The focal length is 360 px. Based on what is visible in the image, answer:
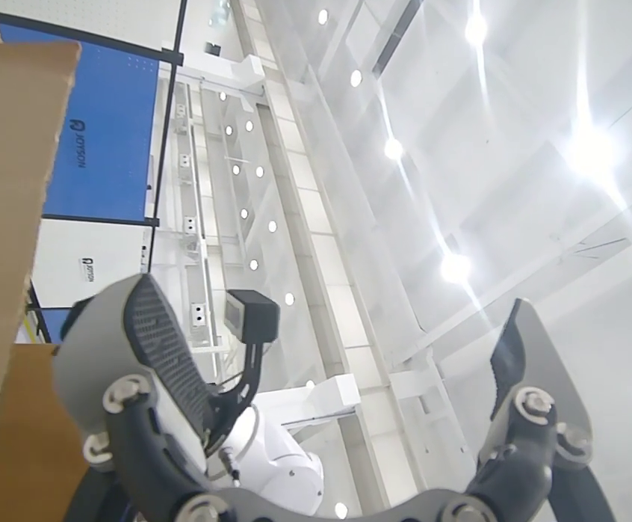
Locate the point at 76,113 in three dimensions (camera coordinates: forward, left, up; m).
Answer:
(2.221, 1.442, 0.887)

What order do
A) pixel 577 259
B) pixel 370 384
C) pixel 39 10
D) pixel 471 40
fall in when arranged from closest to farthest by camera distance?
pixel 39 10
pixel 577 259
pixel 471 40
pixel 370 384

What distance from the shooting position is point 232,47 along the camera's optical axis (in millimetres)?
9482

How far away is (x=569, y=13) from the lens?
389.7 cm

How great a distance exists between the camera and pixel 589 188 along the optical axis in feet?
12.62

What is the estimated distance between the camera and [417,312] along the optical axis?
243.33 inches

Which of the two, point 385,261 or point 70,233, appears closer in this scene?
point 70,233

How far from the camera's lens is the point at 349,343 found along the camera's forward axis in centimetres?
670.9

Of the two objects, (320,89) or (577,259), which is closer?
(577,259)

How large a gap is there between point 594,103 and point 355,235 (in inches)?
169.27

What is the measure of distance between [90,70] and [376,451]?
6.39 meters

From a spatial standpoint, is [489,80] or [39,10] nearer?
[39,10]

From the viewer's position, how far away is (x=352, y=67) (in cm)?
721.1

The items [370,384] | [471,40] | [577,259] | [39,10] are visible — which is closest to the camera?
[39,10]

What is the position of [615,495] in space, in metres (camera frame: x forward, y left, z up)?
(3.338, -3.241, -2.547)

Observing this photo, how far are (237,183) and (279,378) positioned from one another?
5.09 m

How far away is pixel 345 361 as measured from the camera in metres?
6.51

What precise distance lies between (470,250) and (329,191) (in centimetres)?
350.8

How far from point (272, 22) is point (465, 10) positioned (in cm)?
560.3

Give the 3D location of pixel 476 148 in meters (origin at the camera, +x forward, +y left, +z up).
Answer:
(5.083, -2.306, 1.625)

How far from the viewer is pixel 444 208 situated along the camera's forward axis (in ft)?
18.42

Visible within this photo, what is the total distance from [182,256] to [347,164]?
4.04 meters

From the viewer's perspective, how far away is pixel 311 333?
276.59 inches
